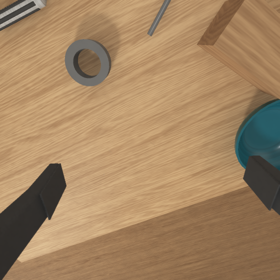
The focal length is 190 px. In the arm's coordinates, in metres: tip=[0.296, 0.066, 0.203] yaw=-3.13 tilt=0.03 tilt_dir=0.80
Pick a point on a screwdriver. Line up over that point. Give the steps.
Screwdriver: pixel (19, 11)
Going straight down, the gripper lands at: (146, 98)
Offset right in the image ≈ -0.133 m
Offset up in the image ≈ 0.099 m
Image right, in the arm's axes = (cos(yaw), sin(yaw)) = (cos(-3.13), sin(-3.13)) = (-1.000, -0.012)
Image up, in the arm's axes = (-sin(yaw), cos(yaw)) = (0.012, -1.000)
Move = offset right * image right + offset up * image up = -0.133 * (-1.000, -0.012) + 0.099 * (0.012, -1.000) = (0.134, -0.097) m
Target = tip + move = (0.296, 0.066) + (0.134, -0.097) = (0.430, -0.031) m
Length of the move = sqrt(0.134^2 + (-0.097)^2) = 0.165 m
Lined up before the move (within 0.02 m)? 0.165 >= 0.02, so no
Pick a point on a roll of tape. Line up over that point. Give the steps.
Roll of tape: pixel (75, 67)
Going straight down, the gripper lands at: (146, 98)
Offset right in the image ≈ -0.084 m
Offset up in the image ≈ 0.043 m
Image right, in the arm's axes = (cos(yaw), sin(yaw)) = (cos(-3.13), sin(-3.13)) = (-1.000, -0.012)
Image up, in the arm's axes = (-sin(yaw), cos(yaw)) = (0.012, -1.000)
Move = offset right * image right + offset up * image up = -0.084 * (-1.000, -0.012) + 0.043 * (0.012, -1.000) = (0.085, -0.042) m
Target = tip + move = (0.296, 0.066) + (0.085, -0.042) = (0.381, 0.024) m
Length of the move = sqrt(0.085^2 + (-0.042)^2) = 0.095 m
Lined up before the move (within 0.02 m)? 0.095 >= 0.02, so no
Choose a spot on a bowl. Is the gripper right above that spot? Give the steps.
Bowl: pixel (260, 135)
Going straight down, the gripper lands at: (146, 98)
Offset right in the image ≈ 0.169 m
Offset up in the image ≈ -0.059 m
Image right, in the arm's axes = (cos(yaw), sin(yaw)) = (cos(-3.13), sin(-3.13)) = (-1.000, -0.012)
Image up, in the arm's axes = (-sin(yaw), cos(yaw)) = (0.012, -1.000)
Move = offset right * image right + offset up * image up = 0.169 * (-1.000, -0.012) + (-0.059) * (0.012, -1.000) = (-0.170, 0.057) m
Target = tip + move = (0.296, 0.066) + (-0.170, 0.057) = (0.126, 0.123) m
Length of the move = sqrt((-0.170)^2 + 0.057^2) = 0.179 m
Lined up (within 0.02 m)? 0.179 >= 0.02, so no
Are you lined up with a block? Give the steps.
Block: pixel (247, 42)
Going straight down, the gripper lands at: (146, 98)
Offset right in the image ≈ 0.093 m
Offset up in the image ≈ 0.065 m
Image right, in the arm's axes = (cos(yaw), sin(yaw)) = (cos(-3.13), sin(-3.13)) = (-1.000, -0.012)
Image up, in the arm's axes = (-sin(yaw), cos(yaw)) = (0.012, -1.000)
Move = offset right * image right + offset up * image up = 0.093 * (-1.000, -0.012) + 0.065 * (0.012, -1.000) = (-0.092, -0.066) m
Target = tip + move = (0.296, 0.066) + (-0.092, -0.066) = (0.204, 0.000) m
Length of the move = sqrt((-0.092)^2 + (-0.066)^2) = 0.113 m
Lined up (within 0.02 m)? 0.113 >= 0.02, so no
